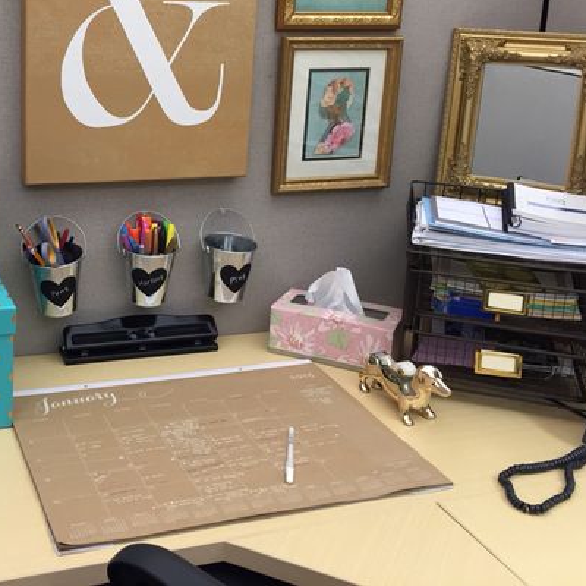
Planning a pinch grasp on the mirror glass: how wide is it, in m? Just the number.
0.21

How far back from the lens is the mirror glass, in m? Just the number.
2.58

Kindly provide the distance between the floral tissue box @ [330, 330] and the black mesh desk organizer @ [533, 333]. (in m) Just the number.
0.35

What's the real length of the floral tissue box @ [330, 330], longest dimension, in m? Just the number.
0.22

